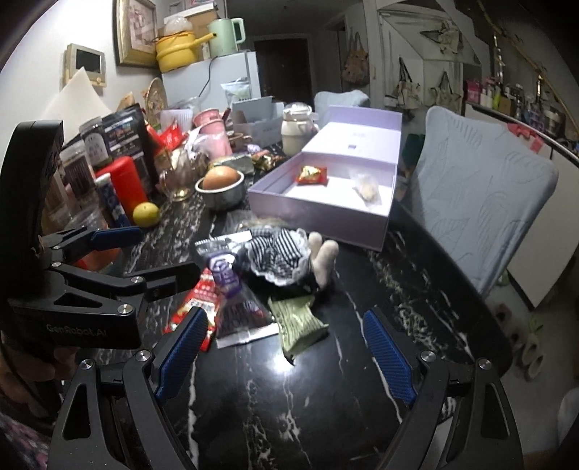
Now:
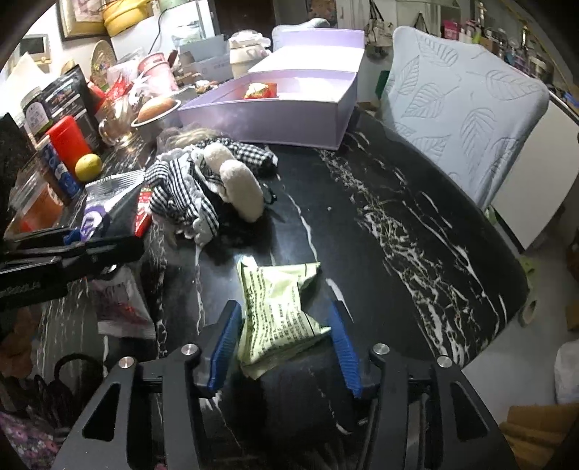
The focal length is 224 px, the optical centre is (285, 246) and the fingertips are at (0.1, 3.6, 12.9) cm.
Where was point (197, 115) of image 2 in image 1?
[266, 201]
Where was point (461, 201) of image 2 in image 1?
[469, 294]
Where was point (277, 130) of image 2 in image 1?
[335, 229]
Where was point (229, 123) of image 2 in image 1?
[295, 215]
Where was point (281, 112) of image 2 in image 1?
[341, 216]
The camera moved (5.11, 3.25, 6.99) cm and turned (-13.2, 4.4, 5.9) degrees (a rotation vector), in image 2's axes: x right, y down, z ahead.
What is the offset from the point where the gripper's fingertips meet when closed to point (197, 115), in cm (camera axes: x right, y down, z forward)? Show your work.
Match in image 1: (266, 201)
Lens distortion: too large to triangulate
Estimated depth ≈ 24.4 cm
Right of the camera ≈ -11.7 cm
Down from the camera ≈ -17.5 cm
Offset = (right, down, depth) - fingertips = (-11.7, -17.5, 24.4) - (0.1, 3.6, 12.9) = (-11.8, -21.1, 11.5) cm
Between the fingers? no
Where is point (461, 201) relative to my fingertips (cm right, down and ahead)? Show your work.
Match in image 1: (469, 294)
Lens distortion: too large to triangulate
Estimated depth ≈ 17.0 cm
Right of the camera ≈ 17.8 cm
Down from the camera ≈ -4.6 cm
Offset = (right, down, depth) - fingertips = (17.8, -4.6, 17.0) - (0.1, 3.6, 12.9) = (17.7, -8.2, 4.1) cm
Between the fingers? no
